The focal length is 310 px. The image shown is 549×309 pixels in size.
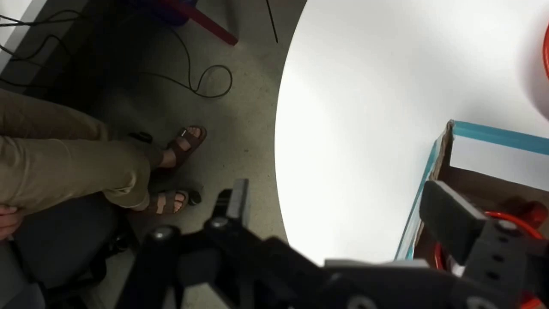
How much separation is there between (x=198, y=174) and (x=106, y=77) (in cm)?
78.2

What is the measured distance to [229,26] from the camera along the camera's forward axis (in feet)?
4.466

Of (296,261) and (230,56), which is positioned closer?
(296,261)

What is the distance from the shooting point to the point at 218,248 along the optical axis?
10.6cm

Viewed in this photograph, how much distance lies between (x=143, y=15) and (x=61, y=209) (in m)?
1.035

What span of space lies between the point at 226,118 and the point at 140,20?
2.376 ft

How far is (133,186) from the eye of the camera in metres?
1.062

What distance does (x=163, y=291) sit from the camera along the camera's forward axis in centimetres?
8.3

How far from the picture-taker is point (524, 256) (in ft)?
0.307

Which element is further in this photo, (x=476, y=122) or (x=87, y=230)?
(x=87, y=230)

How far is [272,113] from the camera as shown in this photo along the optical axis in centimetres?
129.2

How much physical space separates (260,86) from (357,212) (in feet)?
3.201

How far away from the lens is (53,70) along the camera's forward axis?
1717 mm

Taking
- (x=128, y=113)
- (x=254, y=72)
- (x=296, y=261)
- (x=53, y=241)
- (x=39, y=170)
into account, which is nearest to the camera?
(x=296, y=261)

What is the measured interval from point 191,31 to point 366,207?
131.8cm

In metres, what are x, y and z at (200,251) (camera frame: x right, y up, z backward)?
(-0.026, -0.034, -0.109)

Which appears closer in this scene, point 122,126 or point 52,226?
point 52,226

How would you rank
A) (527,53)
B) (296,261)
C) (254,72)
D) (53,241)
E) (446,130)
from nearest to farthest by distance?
1. (296,261)
2. (446,130)
3. (527,53)
4. (53,241)
5. (254,72)

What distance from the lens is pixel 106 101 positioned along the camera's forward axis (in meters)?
1.672

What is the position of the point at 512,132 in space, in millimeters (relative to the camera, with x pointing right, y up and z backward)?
(168, 15, -223)

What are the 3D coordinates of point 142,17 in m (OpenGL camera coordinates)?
(-0.659, 0.684, -1.573)

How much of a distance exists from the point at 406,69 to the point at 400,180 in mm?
141

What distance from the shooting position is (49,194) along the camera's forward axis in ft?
2.612
